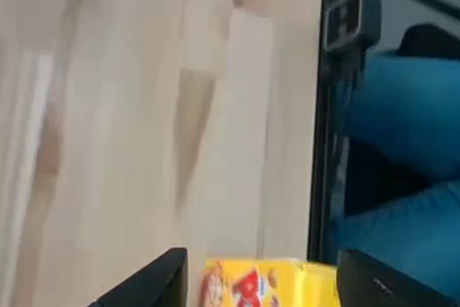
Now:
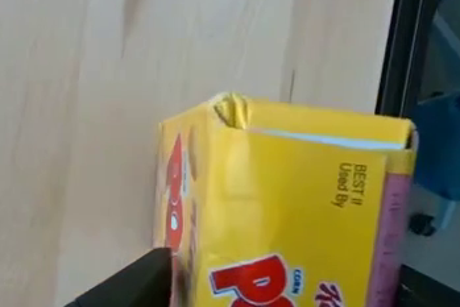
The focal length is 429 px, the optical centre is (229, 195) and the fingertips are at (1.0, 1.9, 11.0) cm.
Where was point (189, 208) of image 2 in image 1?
[268, 301]
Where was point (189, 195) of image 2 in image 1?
[268, 295]
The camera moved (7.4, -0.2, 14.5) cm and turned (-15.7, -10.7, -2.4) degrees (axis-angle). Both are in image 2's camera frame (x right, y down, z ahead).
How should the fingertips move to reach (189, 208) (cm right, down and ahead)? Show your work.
In image 1: (268, 301)
Lens distortion: small
With the camera's turn undone = (268, 301) rotated by (15.7, 10.7, 2.4) degrees = (347, 186)
Parallax in x = 347 - 189 = 158 px
Pixels from centre = 347 - 229 = 118 px
Depth = (focal length * move right - pixels from centre * move ahead) / parallax = (429 * 7.4 - 118 * 14.5) / 158 = (3174.6 - 1711) / 158 = 1463.6 / 158 = 9.3 cm
Right of the camera = (x - centre x) * depth / focal length = (189 - 229) * 9.3 / 429 = -0.9 cm
Down from the camera = (y - centre y) * depth / focal length = (208 - 195) * 9.3 / 429 = 0.3 cm
From the fingertips = (right, down, depth) - fingertips = (-0.9, 0.3, 9.3) - (1.0, 1.9, 11.0) = (-1.9, -1.6, -1.7) cm
Between the fingers? no
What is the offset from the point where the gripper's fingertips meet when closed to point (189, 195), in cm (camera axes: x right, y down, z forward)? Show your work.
In image 1: (268, 295)
Lens distortion: small
With the camera's turn undone = (268, 295) rotated by (15.7, 10.7, 2.4) degrees = (348, 180)
Parallax in x = 348 - 189 = 159 px
Pixels from centre = 348 - 229 = 119 px
Depth = (focal length * move right - pixels from centre * move ahead) / parallax = (429 * 7.4 - 119 * 14.5) / 159 = (3174.6 - 1725.5) / 159 = 1449.1 / 159 = 9.1 cm
Right of the camera = (x - centre x) * depth / focal length = (189 - 229) * 9.1 / 429 = -0.8 cm
Down from the camera = (y - centre y) * depth / focal length = (195 - 195) * 9.1 / 429 = 0.0 cm
From the fingertips = (right, down, depth) - fingertips = (-0.8, 0.0, 9.1) - (1.0, 1.9, 11.0) = (-1.8, -1.9, -1.9) cm
Between the fingers? no
